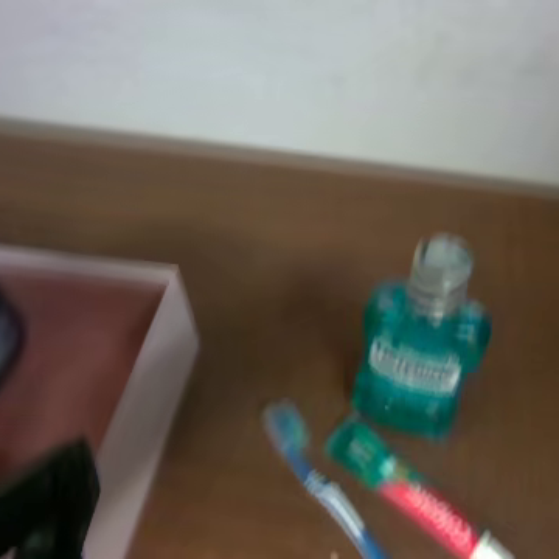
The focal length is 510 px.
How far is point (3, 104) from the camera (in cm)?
62.7
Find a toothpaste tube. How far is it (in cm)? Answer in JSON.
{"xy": [354, 447], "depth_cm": 8.6}
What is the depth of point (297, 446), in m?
0.371
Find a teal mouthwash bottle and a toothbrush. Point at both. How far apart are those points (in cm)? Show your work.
Teal mouthwash bottle: at (427, 326), depth ~ 28.8 cm
Toothbrush: at (286, 429), depth ~ 37.7 cm
Offset across the image ~ 12.4 cm
Depth offset = 37.7 - 28.8 = 8.9 cm
Total distance = sqrt(offset across the image**2 + depth offset**2) = sqrt(12.4**2 + 8.9**2) = 15.3 cm
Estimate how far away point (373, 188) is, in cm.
58.3
